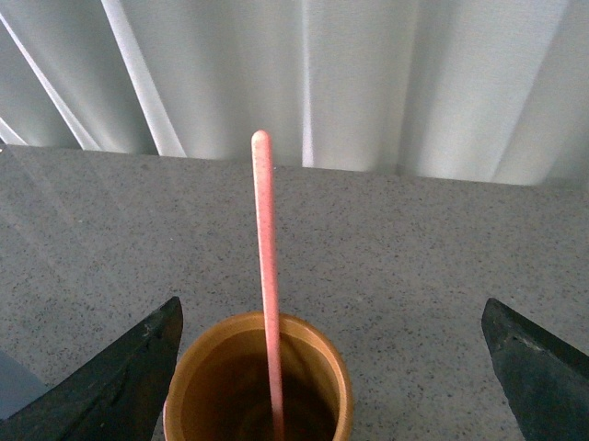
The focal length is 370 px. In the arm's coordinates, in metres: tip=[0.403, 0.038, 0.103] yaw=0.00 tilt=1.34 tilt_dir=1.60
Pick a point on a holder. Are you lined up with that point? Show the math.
Holder: at (259, 380)
Going straight down, the gripper lands at: (330, 410)
Offset right in the image ≈ -0.041 m
Offset up in the image ≈ 0.034 m
Image right, in the arm's axes = (cos(yaw), sin(yaw)) = (cos(0.00), sin(0.00)) = (1.000, 0.000)
Image up, in the arm's axes = (-sin(yaw), cos(yaw)) = (0.000, 1.000)
Move = offset right × image right + offset up × image up = -0.041 × (1.000, 0.000) + 0.034 × (0.000, 1.000) = (-0.041, 0.034) m
New position = tip + move = (0.403, 0.038) + (-0.041, 0.034) = (0.362, 0.072) m
Length of the move = √((-0.041)² + 0.034²) = 0.053 m
Lined up (within 0.02 m)? 0.053 ≥ 0.02, so no
